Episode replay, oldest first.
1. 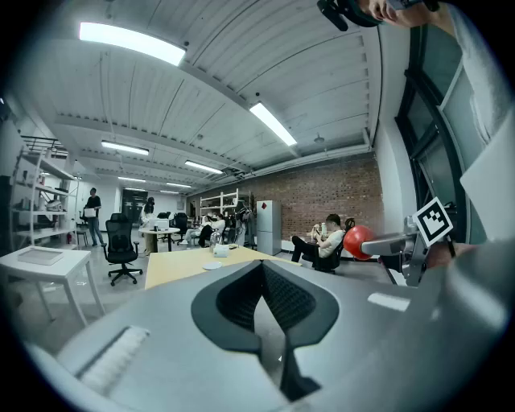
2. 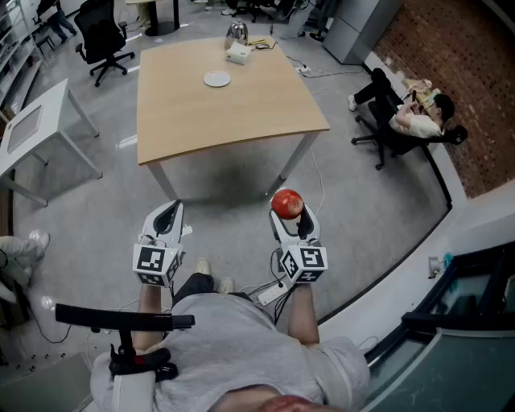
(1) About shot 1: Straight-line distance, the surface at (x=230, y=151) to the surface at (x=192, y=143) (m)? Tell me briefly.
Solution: I'd say 1.00 m.
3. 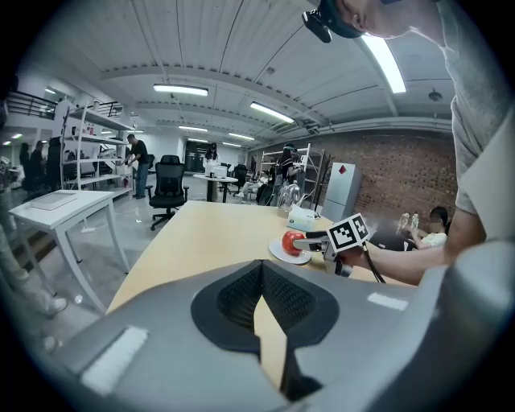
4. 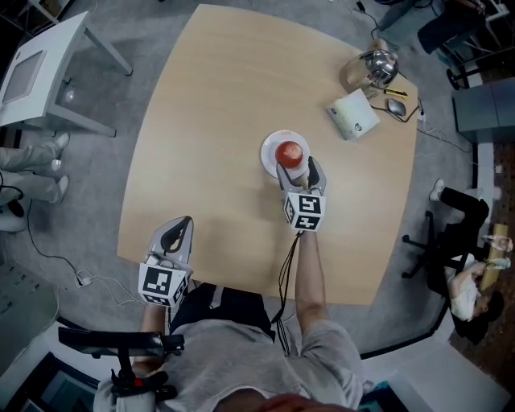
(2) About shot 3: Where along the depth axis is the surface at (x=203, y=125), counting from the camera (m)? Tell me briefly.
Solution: Close to 4.34 m.
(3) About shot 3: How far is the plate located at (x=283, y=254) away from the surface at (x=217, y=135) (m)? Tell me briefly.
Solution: My estimate is 5.67 m.
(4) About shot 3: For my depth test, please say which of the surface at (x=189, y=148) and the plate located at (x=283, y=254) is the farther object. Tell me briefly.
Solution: The surface at (x=189, y=148) is further away.
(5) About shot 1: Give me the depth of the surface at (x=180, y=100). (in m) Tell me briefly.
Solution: Estimated at 1.34 m.
